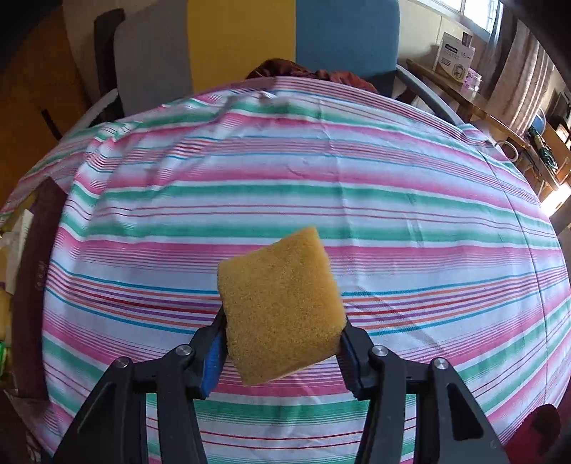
Input: Which is nearer to us in this shot, the dark red garment at pixel 276,66 or the sponge block? Use a full sentence.
Output: Of the two, the dark red garment at pixel 276,66 and the sponge block, the one nearest the camera is the sponge block.
Input: Quick check: width of the sponge block (millimetres)? Tell me briefly.
Output: The true width of the sponge block is 52 mm.
